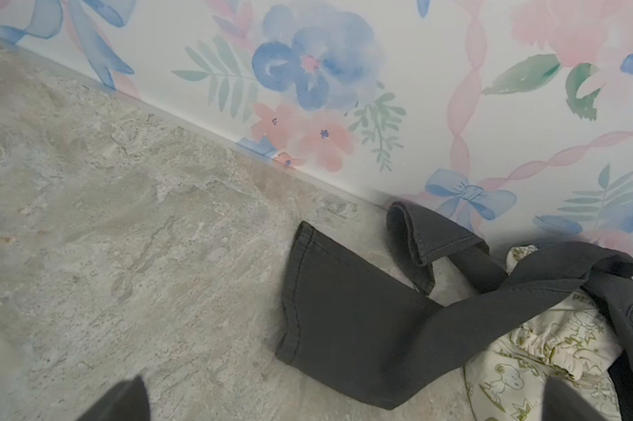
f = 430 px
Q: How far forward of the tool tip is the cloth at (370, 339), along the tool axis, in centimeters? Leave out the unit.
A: 27.7
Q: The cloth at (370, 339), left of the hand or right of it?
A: right
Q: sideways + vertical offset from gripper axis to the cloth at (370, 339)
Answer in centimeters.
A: right 3.6 and down 29.2
